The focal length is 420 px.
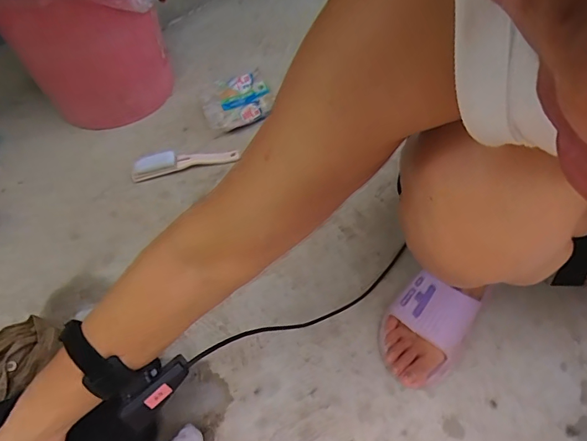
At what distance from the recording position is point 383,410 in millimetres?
550

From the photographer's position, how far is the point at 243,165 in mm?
283

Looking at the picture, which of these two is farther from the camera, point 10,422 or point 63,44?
point 63,44

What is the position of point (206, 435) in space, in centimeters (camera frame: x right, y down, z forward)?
(-11.4, 28.2, 54.7)

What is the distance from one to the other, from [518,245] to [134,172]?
75.7cm

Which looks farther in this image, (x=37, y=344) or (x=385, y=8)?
(x=37, y=344)

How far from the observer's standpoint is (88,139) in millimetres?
904

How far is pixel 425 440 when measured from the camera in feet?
1.730

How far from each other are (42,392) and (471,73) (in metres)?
0.397

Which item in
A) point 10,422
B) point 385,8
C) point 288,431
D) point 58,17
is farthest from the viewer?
point 58,17

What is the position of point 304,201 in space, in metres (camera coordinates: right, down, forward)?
(0.007, -0.012, 0.260)

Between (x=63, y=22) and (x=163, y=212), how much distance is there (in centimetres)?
35.0

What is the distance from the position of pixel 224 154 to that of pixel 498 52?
0.740m

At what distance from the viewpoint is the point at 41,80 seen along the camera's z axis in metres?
0.877

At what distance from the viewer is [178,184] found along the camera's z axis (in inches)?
32.67

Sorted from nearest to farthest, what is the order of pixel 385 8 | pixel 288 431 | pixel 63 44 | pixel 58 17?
pixel 385 8
pixel 288 431
pixel 58 17
pixel 63 44

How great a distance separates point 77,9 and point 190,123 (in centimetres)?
33.0

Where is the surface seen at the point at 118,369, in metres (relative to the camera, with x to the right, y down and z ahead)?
(-0.148, 0.126, 0.353)

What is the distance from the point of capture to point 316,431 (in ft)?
1.775

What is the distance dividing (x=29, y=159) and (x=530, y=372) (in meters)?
0.975

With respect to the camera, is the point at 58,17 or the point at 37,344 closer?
the point at 37,344

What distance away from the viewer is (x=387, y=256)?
2.279 ft

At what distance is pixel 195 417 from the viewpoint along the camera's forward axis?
560 millimetres
